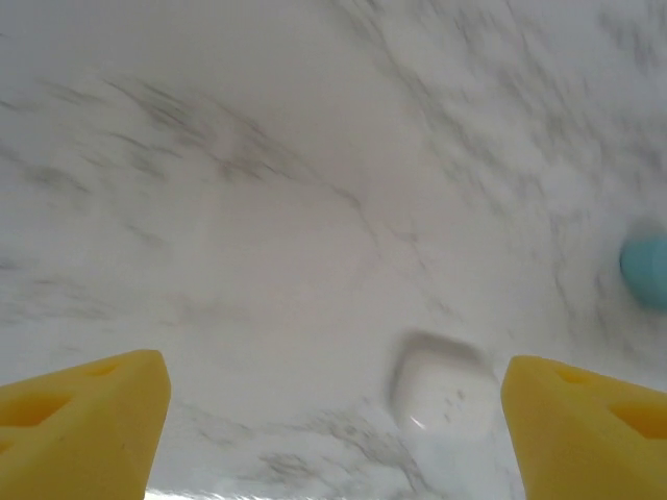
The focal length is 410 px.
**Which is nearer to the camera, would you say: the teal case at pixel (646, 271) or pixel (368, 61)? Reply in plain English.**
Pixel (368, 61), by the look of it.

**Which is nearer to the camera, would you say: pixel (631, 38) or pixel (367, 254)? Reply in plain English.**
Pixel (367, 254), by the look of it.

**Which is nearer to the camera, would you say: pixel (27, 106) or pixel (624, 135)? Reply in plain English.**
Pixel (27, 106), by the look of it.

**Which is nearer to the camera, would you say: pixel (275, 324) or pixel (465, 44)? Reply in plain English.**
Pixel (275, 324), by the look of it.

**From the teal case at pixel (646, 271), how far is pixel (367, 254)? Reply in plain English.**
That's roughly 0.188m.

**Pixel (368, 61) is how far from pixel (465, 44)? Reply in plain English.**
Just about 0.068m.

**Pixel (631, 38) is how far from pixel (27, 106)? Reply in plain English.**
They're about 0.378m apart.

